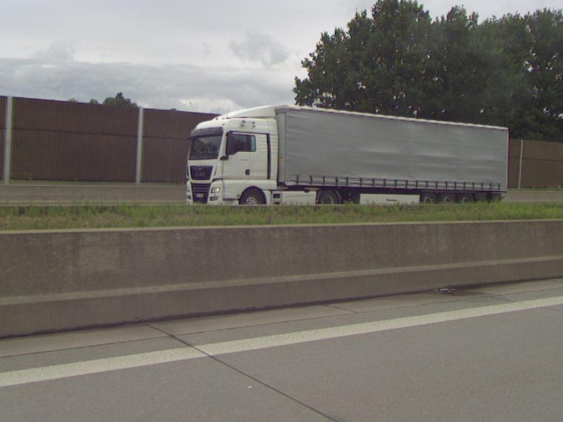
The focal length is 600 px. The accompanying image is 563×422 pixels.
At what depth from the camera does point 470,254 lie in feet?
32.8

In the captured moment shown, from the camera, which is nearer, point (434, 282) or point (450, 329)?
point (450, 329)

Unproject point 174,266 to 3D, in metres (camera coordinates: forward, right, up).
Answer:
(6.64, -1.20, -0.60)

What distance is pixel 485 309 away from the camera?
7.47 meters

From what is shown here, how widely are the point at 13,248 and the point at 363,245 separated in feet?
15.5

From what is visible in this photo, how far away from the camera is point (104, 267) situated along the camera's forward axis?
6145 mm

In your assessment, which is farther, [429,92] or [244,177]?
[429,92]

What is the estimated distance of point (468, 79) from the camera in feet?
155

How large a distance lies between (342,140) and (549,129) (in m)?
40.5

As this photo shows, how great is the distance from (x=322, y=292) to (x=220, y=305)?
154 cm

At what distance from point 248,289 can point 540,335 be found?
3.07m

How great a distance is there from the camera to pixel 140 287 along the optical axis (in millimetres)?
6362

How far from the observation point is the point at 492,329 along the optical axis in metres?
6.58

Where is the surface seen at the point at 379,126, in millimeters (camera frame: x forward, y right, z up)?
(25253, 3928, 3351)

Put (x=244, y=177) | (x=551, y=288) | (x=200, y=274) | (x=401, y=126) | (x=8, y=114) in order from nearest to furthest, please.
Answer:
(x=200, y=274) → (x=551, y=288) → (x=244, y=177) → (x=8, y=114) → (x=401, y=126)

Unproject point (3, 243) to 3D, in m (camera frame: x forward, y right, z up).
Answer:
(5.57, -2.70, -0.31)

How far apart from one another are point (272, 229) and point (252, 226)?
306 mm

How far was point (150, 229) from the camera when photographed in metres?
6.48

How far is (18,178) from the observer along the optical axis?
24.1m

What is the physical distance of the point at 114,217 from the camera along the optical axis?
7.17 metres

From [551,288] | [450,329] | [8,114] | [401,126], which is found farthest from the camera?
[401,126]

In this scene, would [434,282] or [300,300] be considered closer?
[300,300]

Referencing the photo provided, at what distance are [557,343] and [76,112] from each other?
2301 centimetres
